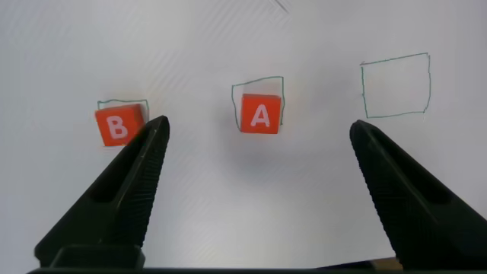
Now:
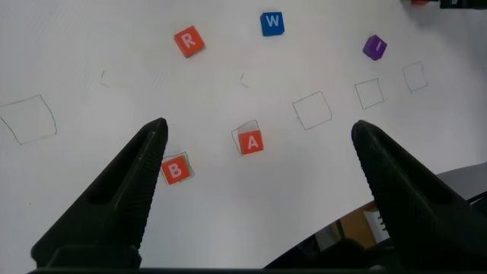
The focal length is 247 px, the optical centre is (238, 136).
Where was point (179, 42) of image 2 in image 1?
out of view
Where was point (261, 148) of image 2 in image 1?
[273, 131]
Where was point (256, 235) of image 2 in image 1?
[230, 246]
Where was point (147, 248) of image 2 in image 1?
hidden
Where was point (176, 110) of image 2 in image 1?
[140, 24]
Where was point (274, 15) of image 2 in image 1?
out of view
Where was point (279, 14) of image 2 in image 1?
out of view
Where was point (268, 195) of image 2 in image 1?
[265, 200]
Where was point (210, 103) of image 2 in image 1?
[205, 24]
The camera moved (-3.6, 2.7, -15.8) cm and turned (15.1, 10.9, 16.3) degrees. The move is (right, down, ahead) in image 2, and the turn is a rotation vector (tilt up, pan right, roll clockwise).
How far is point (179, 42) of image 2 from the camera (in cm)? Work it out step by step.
In image 1: out of view, so can't triangulate
Depth ≈ 32.2 cm
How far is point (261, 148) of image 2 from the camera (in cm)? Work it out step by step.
In image 1: (273, 131)
Lens distortion: small
Corrected for the turn = (273, 131) rotated by (-15.1, -10.9, -16.3) degrees = (233, 193)
Disparity in y = 193 - 148 = 45 px
Pixels from centre = 193 - 136 = 57 px
Depth = (focal length × move down - pixels from centre × move ahead) / disparity = (247 × 2.7 - 57 × (-15.8)) / 45 = (666.9 - (-900.6)) / 45 = 1567.5 / 45 = 34.8 cm
